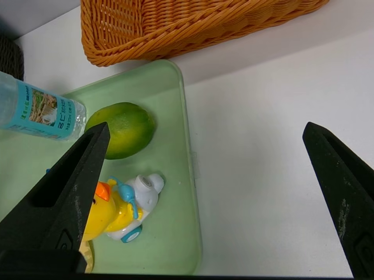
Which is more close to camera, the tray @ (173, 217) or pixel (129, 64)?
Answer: The tray @ (173, 217)
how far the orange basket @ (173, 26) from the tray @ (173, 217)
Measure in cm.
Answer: 20.4 centimetres
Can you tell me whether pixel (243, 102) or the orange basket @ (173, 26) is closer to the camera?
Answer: The orange basket @ (173, 26)
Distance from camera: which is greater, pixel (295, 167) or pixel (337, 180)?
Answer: Pixel (295, 167)
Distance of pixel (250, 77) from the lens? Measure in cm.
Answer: 30.1 centimetres
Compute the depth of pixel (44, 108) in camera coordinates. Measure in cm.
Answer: 30.7 centimetres
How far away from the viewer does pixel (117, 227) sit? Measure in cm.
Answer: 26.4 centimetres
